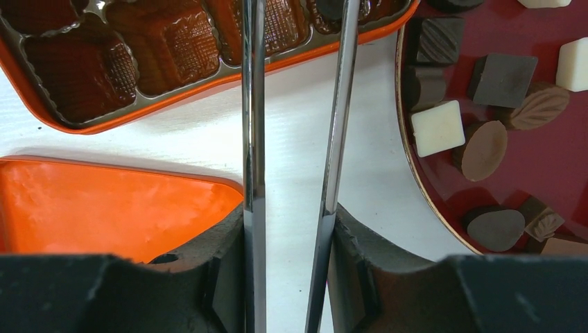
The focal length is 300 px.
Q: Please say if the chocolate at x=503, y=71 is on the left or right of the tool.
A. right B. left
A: A. right
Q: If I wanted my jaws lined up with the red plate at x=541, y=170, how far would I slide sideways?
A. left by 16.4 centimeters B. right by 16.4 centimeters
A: B. right by 16.4 centimeters
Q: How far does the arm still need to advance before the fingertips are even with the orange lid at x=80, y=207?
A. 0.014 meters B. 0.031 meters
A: B. 0.031 meters
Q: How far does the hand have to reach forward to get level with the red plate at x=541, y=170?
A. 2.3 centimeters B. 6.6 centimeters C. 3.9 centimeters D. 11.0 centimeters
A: C. 3.9 centimeters
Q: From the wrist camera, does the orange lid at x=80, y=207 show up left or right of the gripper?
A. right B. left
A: B. left
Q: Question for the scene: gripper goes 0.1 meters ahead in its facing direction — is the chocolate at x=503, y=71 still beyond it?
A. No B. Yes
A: A. No
